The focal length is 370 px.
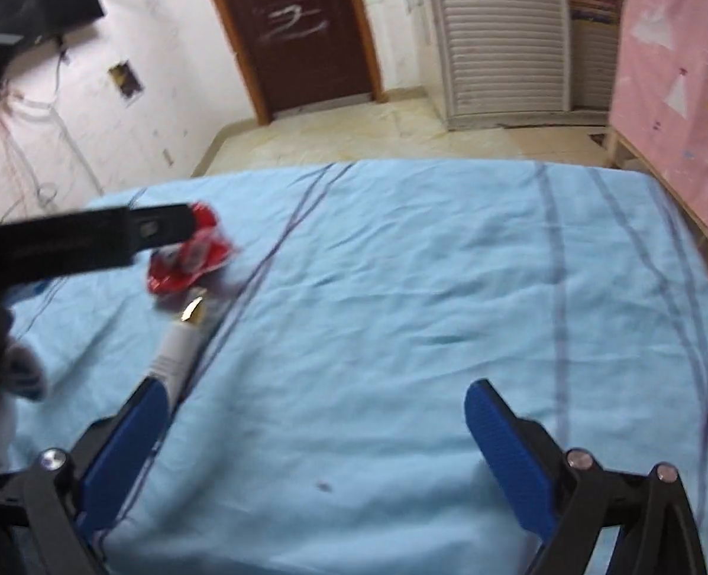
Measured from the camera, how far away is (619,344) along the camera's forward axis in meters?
0.135

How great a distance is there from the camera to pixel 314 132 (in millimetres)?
2080

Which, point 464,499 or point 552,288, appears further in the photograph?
point 552,288

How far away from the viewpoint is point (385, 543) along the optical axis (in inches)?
4.06

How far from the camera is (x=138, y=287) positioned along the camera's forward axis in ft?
0.728

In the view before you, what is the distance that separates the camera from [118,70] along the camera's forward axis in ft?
3.956

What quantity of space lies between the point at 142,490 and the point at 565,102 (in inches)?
90.02

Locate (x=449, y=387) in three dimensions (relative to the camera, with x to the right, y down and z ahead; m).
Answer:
(0.040, 0.041, 0.143)

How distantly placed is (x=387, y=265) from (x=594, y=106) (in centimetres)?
231.1

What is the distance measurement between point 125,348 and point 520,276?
0.742 feet

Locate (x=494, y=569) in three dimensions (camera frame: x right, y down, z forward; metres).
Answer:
(0.051, 0.095, 0.089)

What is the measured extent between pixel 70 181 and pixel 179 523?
1.366 m

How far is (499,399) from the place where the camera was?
0.096 m

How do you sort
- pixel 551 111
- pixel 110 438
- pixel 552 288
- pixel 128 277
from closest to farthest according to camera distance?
pixel 110 438 → pixel 552 288 → pixel 128 277 → pixel 551 111

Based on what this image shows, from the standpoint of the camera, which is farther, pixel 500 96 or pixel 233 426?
pixel 500 96

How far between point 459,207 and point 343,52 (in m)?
2.335

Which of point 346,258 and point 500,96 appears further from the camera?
point 500,96

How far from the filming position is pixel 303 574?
0.316 ft

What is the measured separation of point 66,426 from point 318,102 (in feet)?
8.316

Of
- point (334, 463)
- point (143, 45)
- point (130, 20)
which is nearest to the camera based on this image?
point (334, 463)

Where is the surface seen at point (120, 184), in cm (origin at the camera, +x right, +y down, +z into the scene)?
(-97.6, -44.1, 126.9)

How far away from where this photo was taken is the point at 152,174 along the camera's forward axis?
4.949 feet

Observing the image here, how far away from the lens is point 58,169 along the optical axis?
0.913 meters
